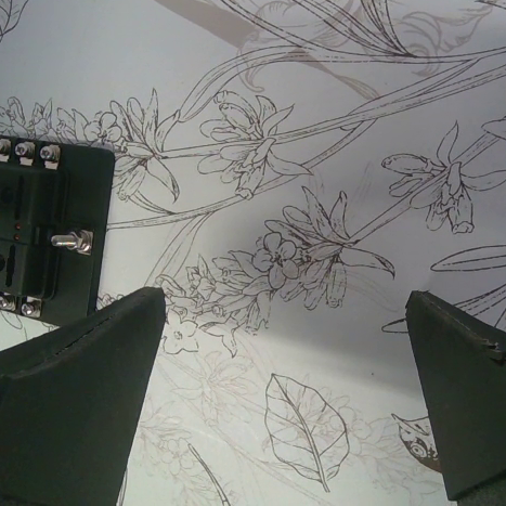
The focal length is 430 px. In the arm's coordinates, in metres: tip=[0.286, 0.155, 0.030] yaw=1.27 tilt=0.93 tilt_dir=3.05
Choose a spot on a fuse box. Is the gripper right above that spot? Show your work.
Fuse box: at (28, 230)
Going straight down, the gripper lands at: (294, 294)
Offset right in the image ≈ -0.116 m
Offset up in the image ≈ 0.027 m
Image right, in the arm's axes = (cos(yaw), sin(yaw)) = (cos(1.27), sin(1.27)) = (0.296, 0.955)
Image up, in the arm's axes = (-sin(yaw), cos(yaw)) = (-0.955, 0.296)
Move = offset right × image right + offset up × image up = -0.116 × (0.296, 0.955) + 0.027 × (-0.955, 0.296) = (-0.060, -0.103) m
New position = tip + move = (0.286, 0.155) + (-0.060, -0.103) = (0.226, 0.052) m
Distance to move = √((-0.060)² + (-0.103)²) = 0.119 m
Lined up (within 0.02 m)? 0.119 ≥ 0.02, so no
